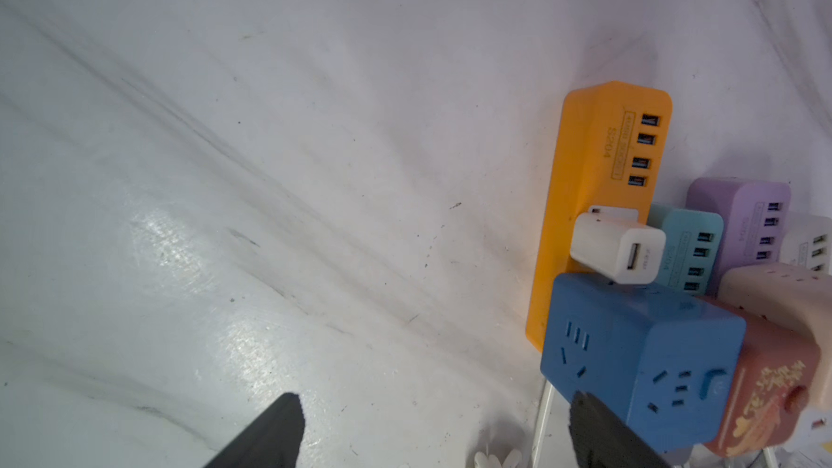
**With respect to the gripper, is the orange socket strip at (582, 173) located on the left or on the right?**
right

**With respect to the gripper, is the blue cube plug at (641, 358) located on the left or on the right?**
right

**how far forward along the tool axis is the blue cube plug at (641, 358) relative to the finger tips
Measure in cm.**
2.8 centimeters

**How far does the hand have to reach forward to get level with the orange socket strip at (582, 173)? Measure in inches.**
4.0 inches

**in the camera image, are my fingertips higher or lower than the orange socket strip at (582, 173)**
lower

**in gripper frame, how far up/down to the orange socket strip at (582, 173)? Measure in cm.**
up by 3.7 centimeters

